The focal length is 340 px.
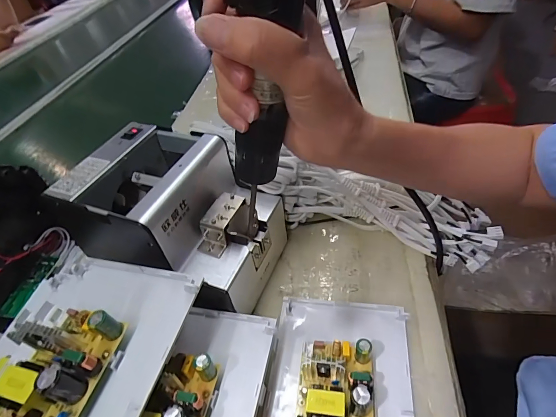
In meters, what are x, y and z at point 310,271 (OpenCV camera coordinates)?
(0.036, 0.071, 0.382)

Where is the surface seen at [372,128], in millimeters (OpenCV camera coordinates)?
(67, -57, 240)

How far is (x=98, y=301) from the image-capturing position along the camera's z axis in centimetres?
27.2

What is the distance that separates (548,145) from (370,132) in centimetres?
17.8

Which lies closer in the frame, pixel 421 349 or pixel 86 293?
pixel 86 293

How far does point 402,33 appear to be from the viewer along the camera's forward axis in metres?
0.979

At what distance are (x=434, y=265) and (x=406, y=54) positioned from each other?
835 millimetres

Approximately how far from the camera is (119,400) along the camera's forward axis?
0.214 meters

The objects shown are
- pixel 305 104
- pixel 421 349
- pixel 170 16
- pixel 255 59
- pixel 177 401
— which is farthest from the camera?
pixel 170 16

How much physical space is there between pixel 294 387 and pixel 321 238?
173 millimetres

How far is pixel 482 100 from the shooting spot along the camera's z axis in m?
1.032

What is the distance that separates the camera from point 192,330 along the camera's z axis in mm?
304

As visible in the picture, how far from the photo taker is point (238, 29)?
0.573 feet

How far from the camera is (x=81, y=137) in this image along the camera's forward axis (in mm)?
930

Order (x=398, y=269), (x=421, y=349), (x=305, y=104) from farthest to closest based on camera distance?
1. (x=398, y=269)
2. (x=421, y=349)
3. (x=305, y=104)

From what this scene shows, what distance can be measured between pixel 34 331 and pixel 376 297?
0.947 ft

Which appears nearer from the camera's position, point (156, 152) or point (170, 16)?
point (156, 152)

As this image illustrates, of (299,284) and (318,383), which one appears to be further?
(299,284)

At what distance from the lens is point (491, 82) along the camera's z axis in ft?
3.304

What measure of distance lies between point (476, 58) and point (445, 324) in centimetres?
81.5

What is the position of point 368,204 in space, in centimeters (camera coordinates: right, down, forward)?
(10.0, -0.5, 37.6)

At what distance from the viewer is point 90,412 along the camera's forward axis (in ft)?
0.696

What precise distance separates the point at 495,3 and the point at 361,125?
0.770m
